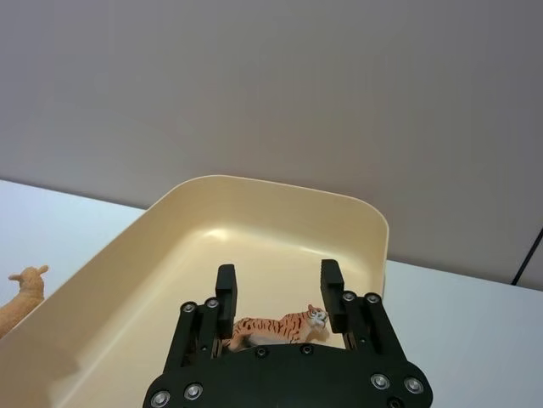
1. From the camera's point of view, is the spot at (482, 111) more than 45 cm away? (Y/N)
N
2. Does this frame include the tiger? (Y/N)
Y
